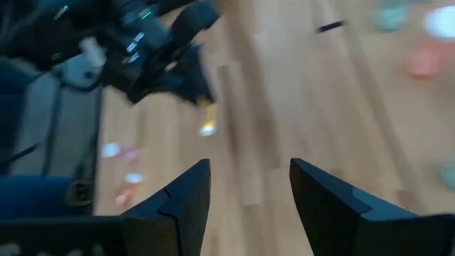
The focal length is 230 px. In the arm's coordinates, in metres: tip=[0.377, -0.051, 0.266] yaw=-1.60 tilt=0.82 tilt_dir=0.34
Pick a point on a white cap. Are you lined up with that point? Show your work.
White cap: at (439, 20)
Where the gripper would land if lowered vertically: (303, 205)
Gap right in the image ≈ 0.122 m
Gap up in the image ≈ 0.107 m
Image right, in the arm's axes = (cos(yaw), sin(yaw)) = (cos(-1.60), sin(-1.60)) = (-0.029, -1.000)
Image up, in the arm's axes = (-sin(yaw), cos(yaw)) = (1.000, -0.029)
Move = gap right · image right + gap up · image up = 0.122 · (-0.029, -1.000) + 0.107 · (1.000, -0.029) = (0.103, -0.125) m
New position = tip + move = (0.377, -0.051) + (0.103, -0.125) = (0.480, -0.176) m
Length of the move = √(0.103² + (-0.125)²) = 0.162 m
Lined up (within 0.02 m)? 0.162 ≥ 0.02, so no
